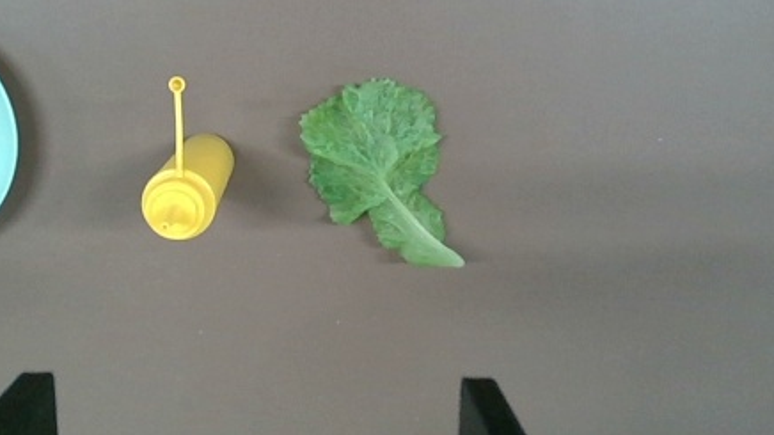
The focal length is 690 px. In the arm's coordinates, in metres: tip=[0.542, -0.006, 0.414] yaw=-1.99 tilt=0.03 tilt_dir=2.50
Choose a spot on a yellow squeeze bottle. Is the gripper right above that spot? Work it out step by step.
Yellow squeeze bottle: at (181, 201)
Where the gripper would land: (295, 141)
Offset right in the image ≈ -0.067 m
Offset up in the image ≈ -0.016 m
Image right, in the arm's axes = (cos(yaw), sin(yaw)) = (cos(-1.99), sin(-1.99)) = (-0.407, -0.913)
Image up, in the arm's axes = (-sin(yaw), cos(yaw)) = (0.913, -0.407)
Move = offset right × image right + offset up × image up = -0.067 × (-0.407, -0.913) + (-0.016) × (0.913, -0.407) = (0.013, 0.068) m
Goal = tip + move = (0.542, -0.006) + (0.013, 0.068) = (0.555, 0.062) m
Length of the move = √(0.013² + 0.068²) = 0.069 m
Lined up (within 0.02 m)? 0.069 ≥ 0.02, so no
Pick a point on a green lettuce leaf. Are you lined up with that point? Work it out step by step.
Green lettuce leaf: at (370, 139)
Where the gripper would land: (295, 141)
Offset right in the image ≈ 0.061 m
Offset up in the image ≈ 0.003 m
Image right, in the arm's axes = (cos(yaw), sin(yaw)) = (cos(-1.99), sin(-1.99)) = (-0.407, -0.913)
Image up, in the arm's axes = (-sin(yaw), cos(yaw)) = (0.913, -0.407)
Move = offset right × image right + offset up × image up = 0.061 × (-0.407, -0.913) + 0.003 × (0.913, -0.407) = (-0.022, -0.057) m
Goal = tip + move = (0.542, -0.006) + (-0.022, -0.057) = (0.520, -0.063) m
Length of the move = √((-0.022)² + (-0.057)²) = 0.061 m
Lined up (within 0.02 m)? 0.061 ≥ 0.02, so no
